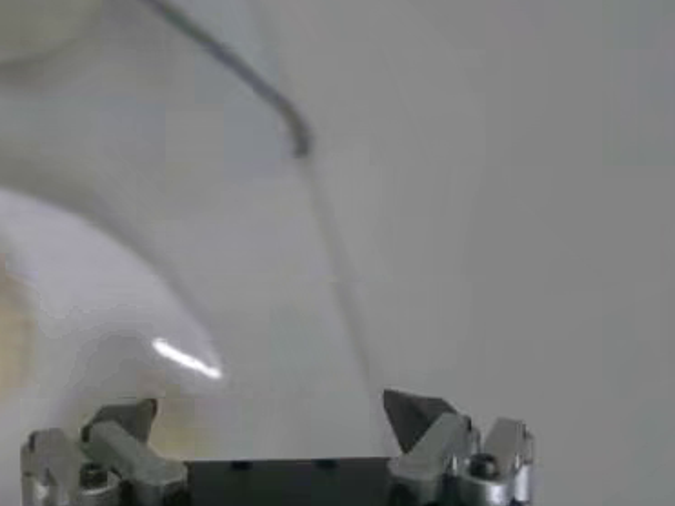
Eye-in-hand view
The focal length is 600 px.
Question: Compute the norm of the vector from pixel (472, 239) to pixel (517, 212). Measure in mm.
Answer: around 39 millimetres

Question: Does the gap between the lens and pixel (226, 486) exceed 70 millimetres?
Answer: yes

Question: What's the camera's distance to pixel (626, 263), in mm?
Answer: around 454 millimetres

